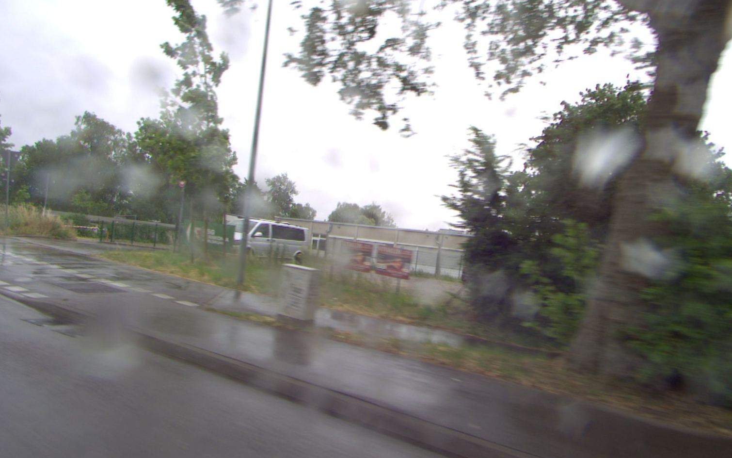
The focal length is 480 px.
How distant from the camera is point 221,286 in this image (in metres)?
12.0

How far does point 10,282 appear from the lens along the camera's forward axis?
9.50m

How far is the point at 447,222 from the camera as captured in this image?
42.8 ft

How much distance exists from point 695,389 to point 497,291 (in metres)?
6.62

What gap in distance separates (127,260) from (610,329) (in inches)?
530

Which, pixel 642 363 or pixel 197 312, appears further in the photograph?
pixel 197 312

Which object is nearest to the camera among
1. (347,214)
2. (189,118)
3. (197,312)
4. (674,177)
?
(674,177)

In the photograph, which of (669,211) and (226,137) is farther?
(226,137)

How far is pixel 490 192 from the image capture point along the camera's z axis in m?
12.1

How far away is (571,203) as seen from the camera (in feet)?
29.7

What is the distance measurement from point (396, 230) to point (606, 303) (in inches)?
1637

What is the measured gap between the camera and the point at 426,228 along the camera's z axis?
185ft

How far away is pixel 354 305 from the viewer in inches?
463

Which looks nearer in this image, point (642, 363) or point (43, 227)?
point (642, 363)

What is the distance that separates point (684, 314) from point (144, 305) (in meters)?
8.17

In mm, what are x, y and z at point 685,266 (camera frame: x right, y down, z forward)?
(3548, 397, 5071)

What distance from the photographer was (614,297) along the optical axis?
224 inches

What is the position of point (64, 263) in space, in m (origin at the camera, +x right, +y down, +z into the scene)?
(-7.76, 0.89, 12.89)

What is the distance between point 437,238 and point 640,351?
39.3 metres

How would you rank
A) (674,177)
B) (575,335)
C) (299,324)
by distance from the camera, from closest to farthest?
(674,177)
(575,335)
(299,324)

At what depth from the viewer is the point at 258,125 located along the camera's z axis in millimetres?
12286

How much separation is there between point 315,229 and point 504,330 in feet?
139

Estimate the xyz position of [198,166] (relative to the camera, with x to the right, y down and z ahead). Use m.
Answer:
(-4.98, -1.77, 14.84)
